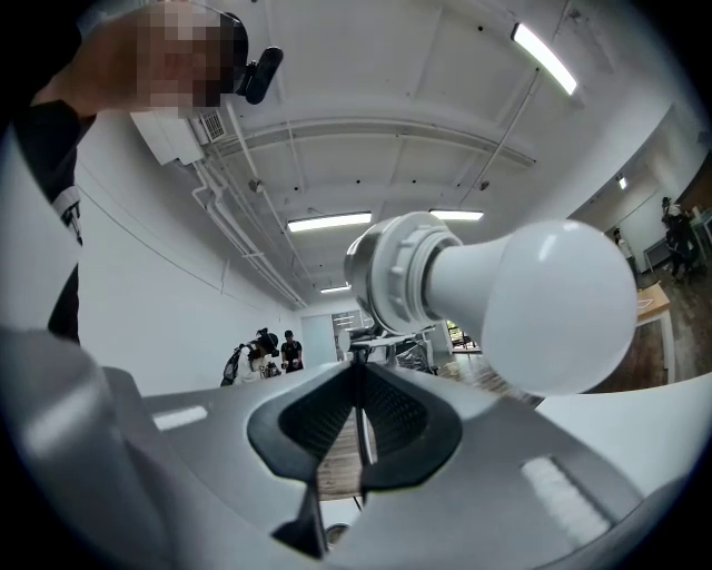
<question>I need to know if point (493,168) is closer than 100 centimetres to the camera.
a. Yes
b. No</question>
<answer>b</answer>
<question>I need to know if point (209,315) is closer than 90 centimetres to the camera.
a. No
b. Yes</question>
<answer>a</answer>
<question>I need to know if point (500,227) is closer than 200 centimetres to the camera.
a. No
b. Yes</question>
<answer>a</answer>
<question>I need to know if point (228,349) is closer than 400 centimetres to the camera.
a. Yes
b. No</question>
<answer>a</answer>
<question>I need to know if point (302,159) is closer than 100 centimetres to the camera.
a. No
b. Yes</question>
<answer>a</answer>
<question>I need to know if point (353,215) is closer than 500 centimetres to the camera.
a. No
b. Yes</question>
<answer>b</answer>
